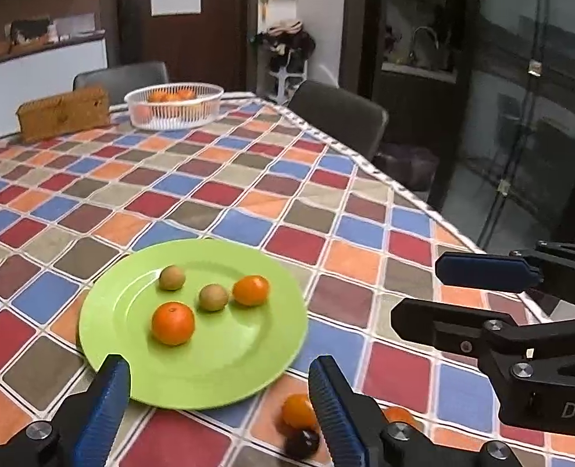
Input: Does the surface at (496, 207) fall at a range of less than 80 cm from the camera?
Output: Nope
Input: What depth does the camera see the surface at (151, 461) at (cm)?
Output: Around 21 cm
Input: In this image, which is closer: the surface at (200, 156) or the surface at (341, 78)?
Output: The surface at (200, 156)
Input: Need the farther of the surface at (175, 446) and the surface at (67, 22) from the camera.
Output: The surface at (67, 22)
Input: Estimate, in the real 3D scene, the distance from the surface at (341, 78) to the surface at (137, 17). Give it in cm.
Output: Around 133 cm
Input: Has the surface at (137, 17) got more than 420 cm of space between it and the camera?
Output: Nope
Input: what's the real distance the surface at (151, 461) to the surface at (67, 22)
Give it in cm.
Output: Around 217 cm
